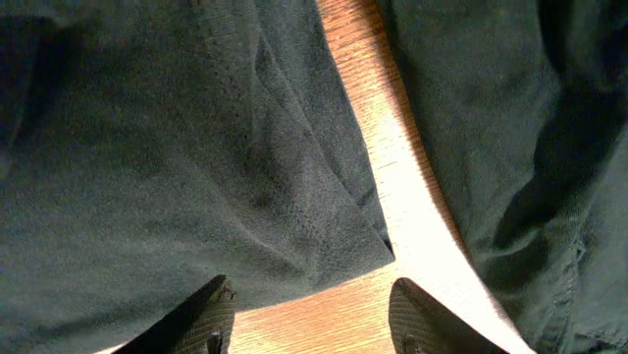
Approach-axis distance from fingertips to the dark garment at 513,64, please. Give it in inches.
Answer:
1.4
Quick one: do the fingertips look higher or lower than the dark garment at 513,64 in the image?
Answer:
lower
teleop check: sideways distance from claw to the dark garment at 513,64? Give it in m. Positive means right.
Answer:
0.064
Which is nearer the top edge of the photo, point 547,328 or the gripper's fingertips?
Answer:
the gripper's fingertips
